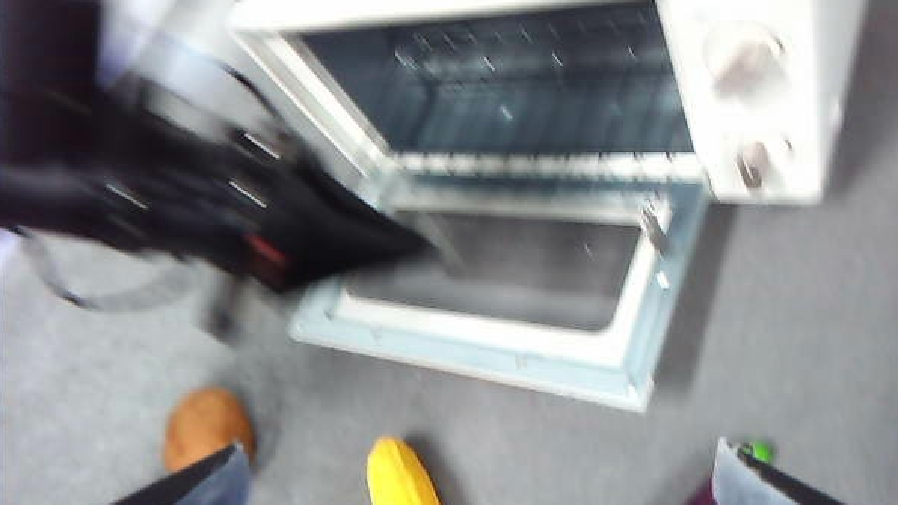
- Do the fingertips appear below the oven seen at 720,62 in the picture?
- Yes.
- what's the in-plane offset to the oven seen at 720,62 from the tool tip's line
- Roughly 0.115 m right and 0.074 m up.
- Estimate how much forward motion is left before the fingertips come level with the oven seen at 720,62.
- Close to 0.249 m.
